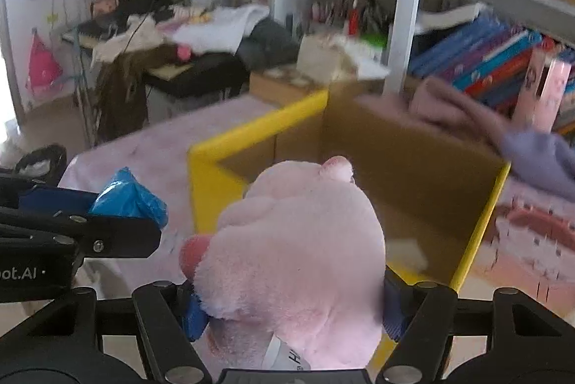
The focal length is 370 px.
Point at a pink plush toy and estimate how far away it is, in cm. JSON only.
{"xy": [301, 251], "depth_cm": 10.2}
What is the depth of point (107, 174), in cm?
46.4
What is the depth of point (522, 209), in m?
0.470
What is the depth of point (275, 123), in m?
0.382
